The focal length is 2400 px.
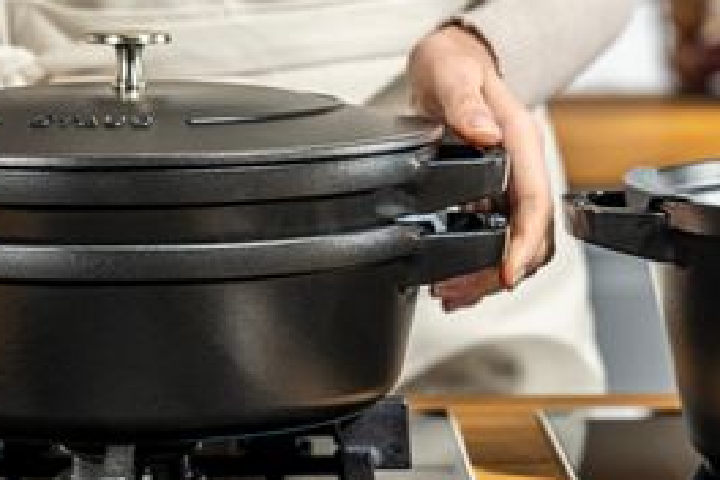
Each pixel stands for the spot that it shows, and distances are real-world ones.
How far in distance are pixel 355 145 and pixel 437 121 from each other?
98 millimetres

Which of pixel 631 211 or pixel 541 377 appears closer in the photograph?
pixel 631 211

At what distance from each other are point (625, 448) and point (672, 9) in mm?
1744

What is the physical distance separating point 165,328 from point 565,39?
0.55 metres

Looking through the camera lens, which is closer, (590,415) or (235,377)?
(235,377)

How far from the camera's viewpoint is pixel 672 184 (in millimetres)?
1069

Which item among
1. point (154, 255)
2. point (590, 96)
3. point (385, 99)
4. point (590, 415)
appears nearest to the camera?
point (154, 255)

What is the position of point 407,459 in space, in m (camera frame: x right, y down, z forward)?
(0.02, 0.09, 1.03)

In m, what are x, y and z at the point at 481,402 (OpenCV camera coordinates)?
(0.06, 0.08, 1.24)

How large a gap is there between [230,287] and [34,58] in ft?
2.20

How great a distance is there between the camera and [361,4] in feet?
4.96

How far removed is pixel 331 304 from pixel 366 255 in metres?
0.02

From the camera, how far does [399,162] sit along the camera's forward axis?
0.88m

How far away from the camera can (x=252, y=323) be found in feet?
2.80

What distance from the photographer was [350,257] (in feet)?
2.84

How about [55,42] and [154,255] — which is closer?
[154,255]

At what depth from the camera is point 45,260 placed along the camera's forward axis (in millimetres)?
830

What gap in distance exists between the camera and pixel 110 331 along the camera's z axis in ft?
2.75

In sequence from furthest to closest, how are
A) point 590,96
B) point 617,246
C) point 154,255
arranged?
point 590,96, point 617,246, point 154,255

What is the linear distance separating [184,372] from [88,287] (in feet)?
0.15

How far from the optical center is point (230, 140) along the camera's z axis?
849mm

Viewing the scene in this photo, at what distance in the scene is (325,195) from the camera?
851 mm

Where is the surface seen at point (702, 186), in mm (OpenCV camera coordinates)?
(154, -24, 1085)
